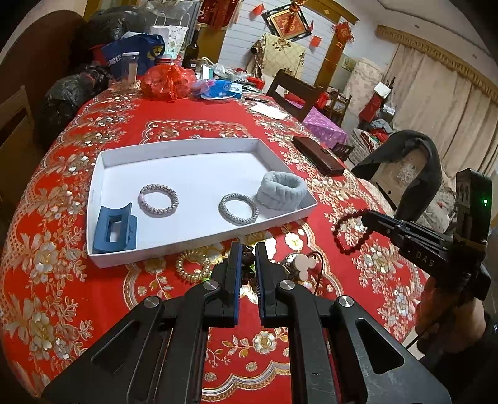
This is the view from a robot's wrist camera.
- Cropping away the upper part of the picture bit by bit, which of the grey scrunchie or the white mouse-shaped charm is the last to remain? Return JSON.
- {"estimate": "the white mouse-shaped charm"}
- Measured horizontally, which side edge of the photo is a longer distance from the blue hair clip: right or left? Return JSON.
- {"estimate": "right"}
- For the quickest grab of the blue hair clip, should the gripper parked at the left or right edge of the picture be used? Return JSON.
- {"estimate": "left"}
